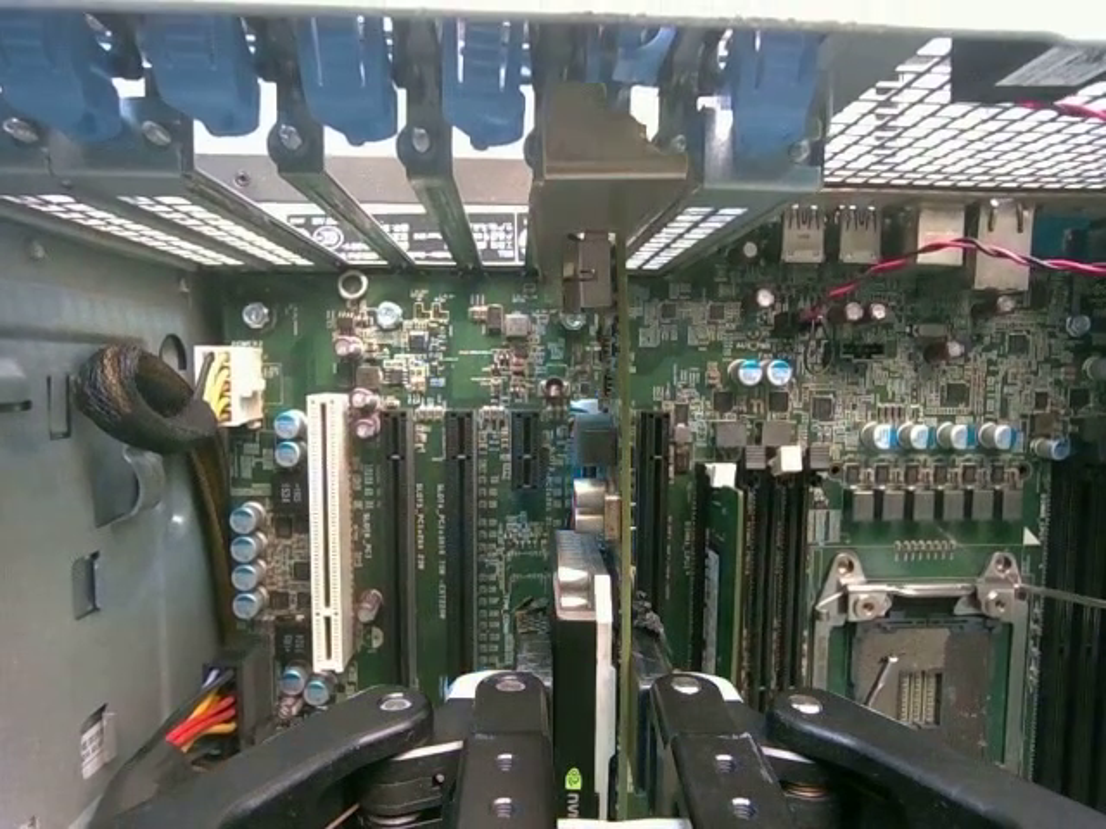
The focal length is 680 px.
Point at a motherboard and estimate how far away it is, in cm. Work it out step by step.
Pixel: (839, 499)
Endpoints: (232, 459), (1046, 517)
Span in pixels = sqrt((1046 - 232)^2 + (517 - 459)^2) = 816 px
Real span: about 27.4 cm
Depth = focal length * real span / span in pixels = 680 * 27.4 / 816 = 22.8 cm
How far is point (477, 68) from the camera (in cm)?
9.4
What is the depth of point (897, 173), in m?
0.174
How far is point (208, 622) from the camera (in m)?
0.217
